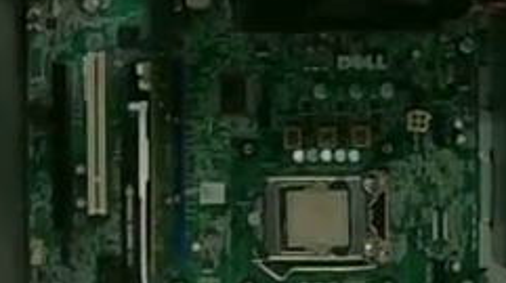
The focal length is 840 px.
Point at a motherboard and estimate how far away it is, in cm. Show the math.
Position in the image: (234, 177)
Opposite edges: (31, 205), (480, 202)
Apparent size = sqrt((480 - 31)^2 + (205 - 202)^2) = 449 px
Real size: about 24.2 cm
Distance from the camera = focal length * real size / apparent size = 840 * 24.2 / 449 = 45.3 cm
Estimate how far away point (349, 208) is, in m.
0.445
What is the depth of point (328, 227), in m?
0.445
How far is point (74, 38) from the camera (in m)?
0.447
